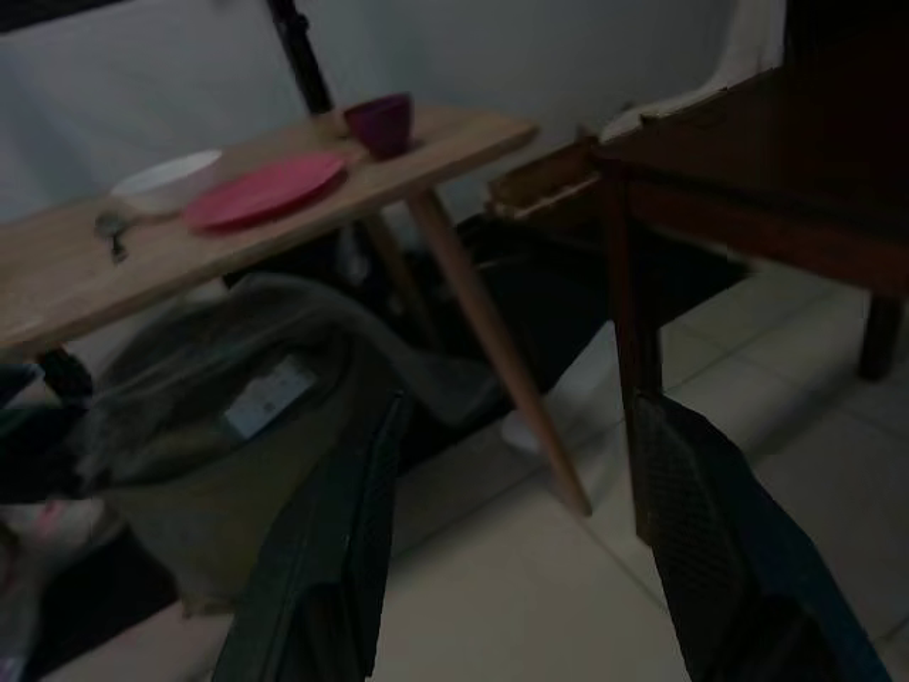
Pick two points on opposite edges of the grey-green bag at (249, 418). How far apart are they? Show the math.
True size: about 50.4 cm
Edge pixels: (124, 516), (377, 319)
Apparent size = sqrt((377 - 124)^2 + (516 - 319)^2) = 321 px
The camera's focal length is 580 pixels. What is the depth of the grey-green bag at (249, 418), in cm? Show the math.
Depth = focal length * true size / apparent size = 580 * 50.4 / 321 = 91.1 cm
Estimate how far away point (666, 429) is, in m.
0.093
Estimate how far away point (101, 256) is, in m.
0.687
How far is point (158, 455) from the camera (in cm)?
84.4
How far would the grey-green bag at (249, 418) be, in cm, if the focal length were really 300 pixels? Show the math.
Depth = focal length * true size / apparent size = 300 * 50.4 / 321 = 47.1 cm
